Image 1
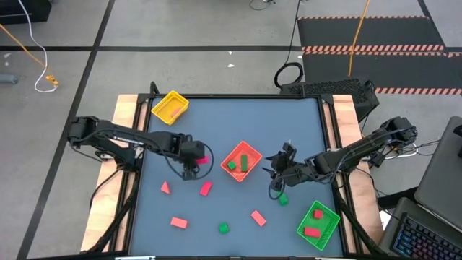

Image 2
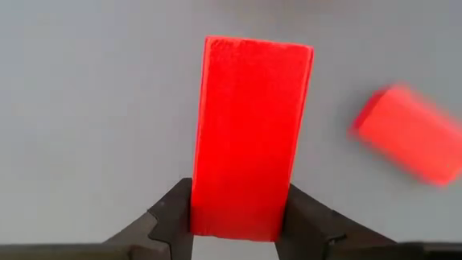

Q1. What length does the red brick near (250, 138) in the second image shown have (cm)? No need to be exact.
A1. 6 centimetres

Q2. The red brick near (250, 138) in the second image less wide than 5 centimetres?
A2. yep

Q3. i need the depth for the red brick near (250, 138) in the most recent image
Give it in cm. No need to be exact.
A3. 8 centimetres

